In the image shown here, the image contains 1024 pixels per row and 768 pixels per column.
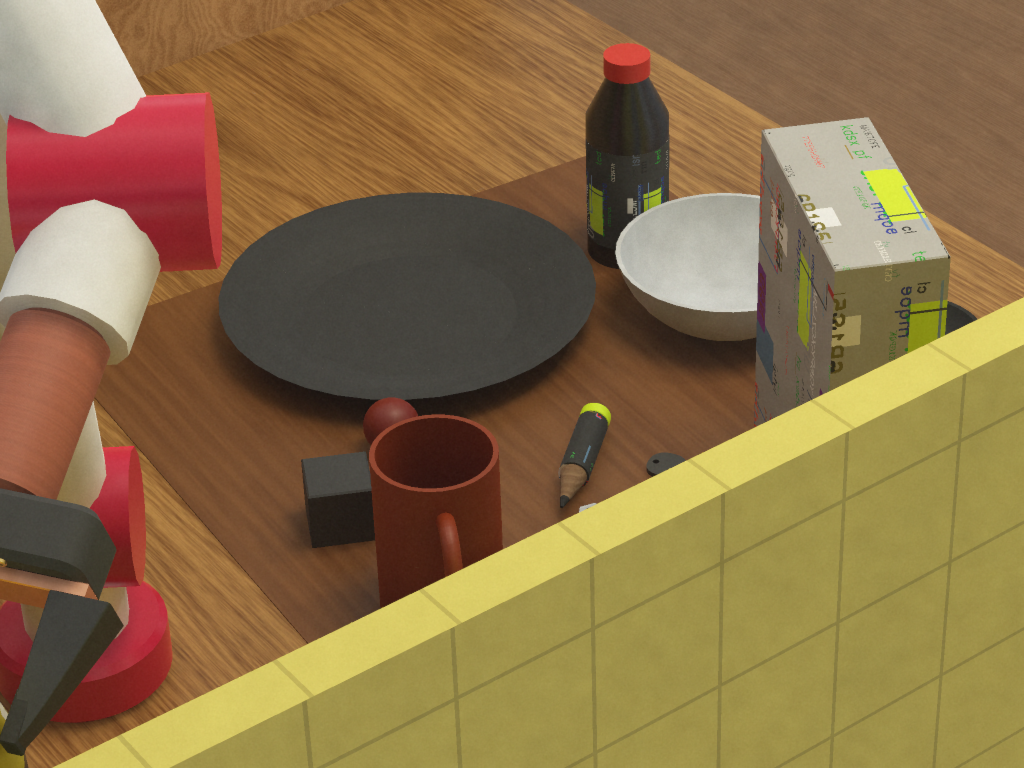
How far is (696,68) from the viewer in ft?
12.86

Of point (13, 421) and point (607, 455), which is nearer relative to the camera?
point (13, 421)

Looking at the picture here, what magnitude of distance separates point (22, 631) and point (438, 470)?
24.3cm

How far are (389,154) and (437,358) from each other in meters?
0.27

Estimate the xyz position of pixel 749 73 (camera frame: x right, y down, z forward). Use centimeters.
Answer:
(33.7, -44.1, 390.1)

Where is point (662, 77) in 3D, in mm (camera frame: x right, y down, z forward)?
(111, -226, 2023)

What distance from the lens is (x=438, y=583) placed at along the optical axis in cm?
81.3

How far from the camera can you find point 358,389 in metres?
1.68

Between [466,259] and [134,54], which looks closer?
[466,259]

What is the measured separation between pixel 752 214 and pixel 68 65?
30.30 inches

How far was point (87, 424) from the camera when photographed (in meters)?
1.37

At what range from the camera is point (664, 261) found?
1.78m

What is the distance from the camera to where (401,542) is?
1.48 metres

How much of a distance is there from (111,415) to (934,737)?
2.688 feet

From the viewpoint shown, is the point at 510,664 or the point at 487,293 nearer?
the point at 510,664

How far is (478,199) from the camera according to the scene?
1.84 meters

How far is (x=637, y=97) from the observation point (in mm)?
1748
